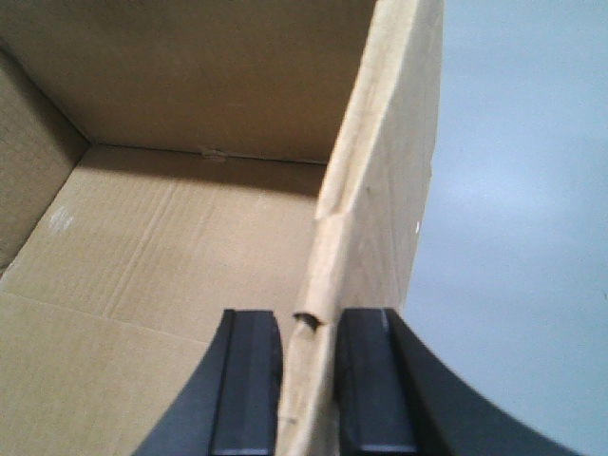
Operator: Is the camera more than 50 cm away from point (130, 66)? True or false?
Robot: False
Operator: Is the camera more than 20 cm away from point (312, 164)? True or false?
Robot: True
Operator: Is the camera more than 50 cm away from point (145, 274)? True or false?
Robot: False
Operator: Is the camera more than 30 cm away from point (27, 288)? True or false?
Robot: True
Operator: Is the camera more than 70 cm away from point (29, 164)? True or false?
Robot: False
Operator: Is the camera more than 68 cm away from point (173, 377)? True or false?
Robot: False
